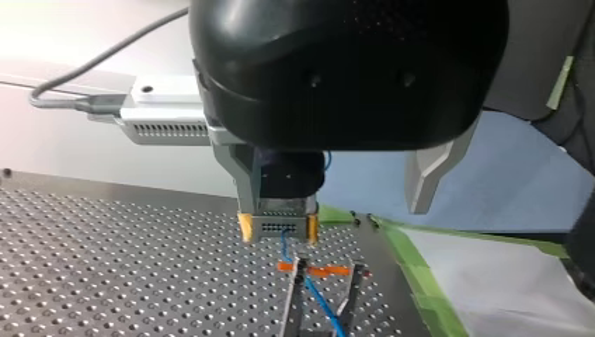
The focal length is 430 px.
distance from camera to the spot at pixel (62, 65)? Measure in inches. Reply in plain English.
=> The camera is separated from the spot at pixel (62, 65) by 38.7 in.
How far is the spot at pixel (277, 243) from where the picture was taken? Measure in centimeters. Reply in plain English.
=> From where the picture was taken, the spot at pixel (277, 243) is about 54.1 cm away.
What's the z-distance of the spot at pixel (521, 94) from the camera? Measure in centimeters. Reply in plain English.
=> The spot at pixel (521, 94) has a depth from the camera of 108.2 cm.
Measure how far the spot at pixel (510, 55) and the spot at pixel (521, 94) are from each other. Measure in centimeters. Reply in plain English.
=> From the spot at pixel (510, 55) to the spot at pixel (521, 94) it is 10.4 cm.
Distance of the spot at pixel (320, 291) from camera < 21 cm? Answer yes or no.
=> No
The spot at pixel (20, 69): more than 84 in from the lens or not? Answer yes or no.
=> No
